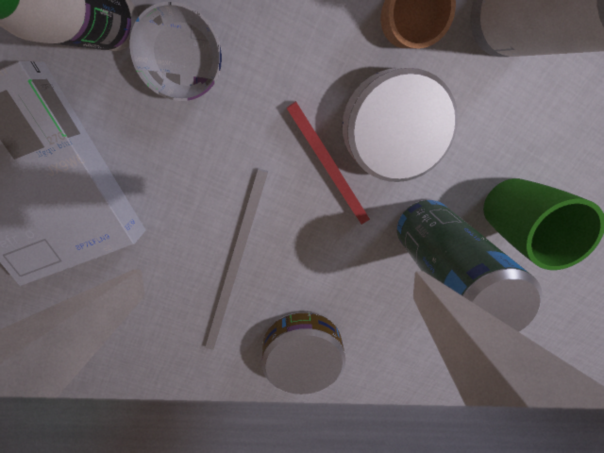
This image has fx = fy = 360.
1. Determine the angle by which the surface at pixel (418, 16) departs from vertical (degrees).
About 90 degrees
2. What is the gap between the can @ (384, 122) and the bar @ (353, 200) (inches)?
About 0.6 inches
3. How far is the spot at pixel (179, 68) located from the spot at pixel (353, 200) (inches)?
About 6.9 inches
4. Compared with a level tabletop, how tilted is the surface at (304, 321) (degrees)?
About 90 degrees
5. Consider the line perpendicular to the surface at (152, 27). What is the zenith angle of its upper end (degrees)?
About 60 degrees
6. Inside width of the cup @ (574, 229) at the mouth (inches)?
About 2.1 inches
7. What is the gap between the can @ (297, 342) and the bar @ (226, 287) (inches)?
About 1.8 inches
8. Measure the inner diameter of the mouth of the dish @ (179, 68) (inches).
About 2.3 inches
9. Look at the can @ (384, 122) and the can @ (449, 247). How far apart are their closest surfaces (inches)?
About 1.3 inches
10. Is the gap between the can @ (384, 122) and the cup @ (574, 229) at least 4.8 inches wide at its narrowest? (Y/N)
N
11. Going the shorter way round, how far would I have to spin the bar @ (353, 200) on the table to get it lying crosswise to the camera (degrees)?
About 57 degrees
